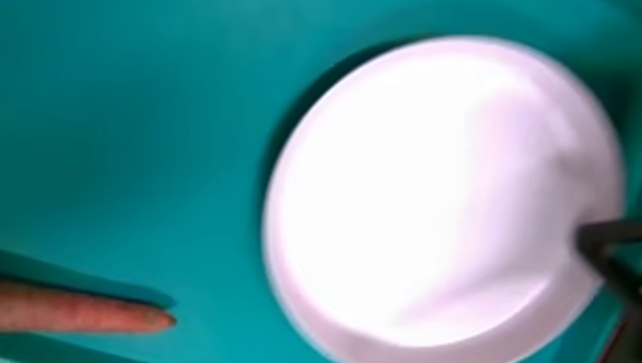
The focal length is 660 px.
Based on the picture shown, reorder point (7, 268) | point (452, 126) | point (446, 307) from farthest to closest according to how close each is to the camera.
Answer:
point (446, 307) → point (452, 126) → point (7, 268)

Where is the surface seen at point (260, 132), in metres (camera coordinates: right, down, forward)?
(-0.033, -0.025, 0.344)

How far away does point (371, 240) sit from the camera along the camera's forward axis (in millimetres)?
374

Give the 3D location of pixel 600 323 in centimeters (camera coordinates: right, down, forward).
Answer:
(16.2, 8.4, 42.4)

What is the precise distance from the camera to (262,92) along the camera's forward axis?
338 mm

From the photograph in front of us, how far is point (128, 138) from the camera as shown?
32.4 cm

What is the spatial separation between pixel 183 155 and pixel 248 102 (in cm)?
4.3

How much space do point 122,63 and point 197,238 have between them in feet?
0.330

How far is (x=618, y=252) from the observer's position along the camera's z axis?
37.5 centimetres

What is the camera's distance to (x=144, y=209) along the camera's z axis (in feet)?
1.106

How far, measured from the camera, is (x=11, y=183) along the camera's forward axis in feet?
1.028

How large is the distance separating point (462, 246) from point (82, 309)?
21.4 centimetres

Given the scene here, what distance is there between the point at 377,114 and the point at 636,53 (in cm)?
15.1

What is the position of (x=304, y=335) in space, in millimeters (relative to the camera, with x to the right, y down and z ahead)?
(-10, 84, 364)

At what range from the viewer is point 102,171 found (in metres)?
0.325

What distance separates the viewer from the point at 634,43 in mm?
390

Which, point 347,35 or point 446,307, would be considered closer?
point 347,35

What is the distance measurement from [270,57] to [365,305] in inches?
5.89

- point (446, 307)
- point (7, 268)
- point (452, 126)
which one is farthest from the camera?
point (446, 307)

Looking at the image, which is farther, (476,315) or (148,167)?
(476,315)

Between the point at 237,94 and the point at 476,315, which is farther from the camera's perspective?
the point at 476,315

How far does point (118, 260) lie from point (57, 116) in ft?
0.274

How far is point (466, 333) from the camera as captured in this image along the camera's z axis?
406 mm
